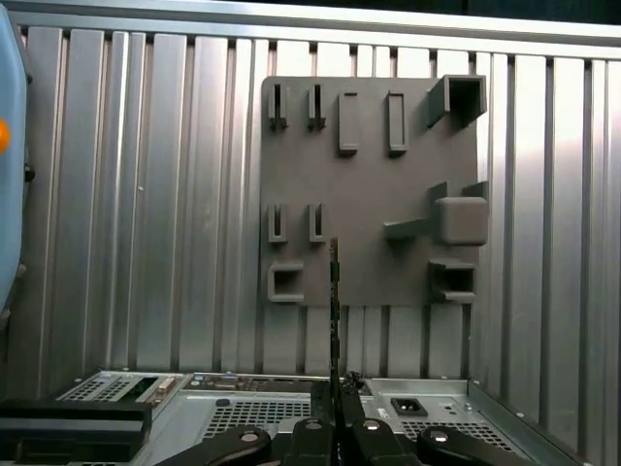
- distance from camera to the point at (575, 295)?
(A) 37.5cm (B) 80.9cm
- (A) 37.5cm
- Depth reading at the point at (117, 82)?
(A) 36.4cm (B) 83.0cm (C) 54.9cm
- (A) 36.4cm
- what's the real distance the point at (575, 295) to the point at (117, 82)
(A) 49.1cm (B) 31.5cm
- (A) 49.1cm
- Distance of the point at (146, 292) from the lens?
(A) 161.5cm (B) 76.2cm (C) 342.4cm (D) 35.9cm
- (D) 35.9cm
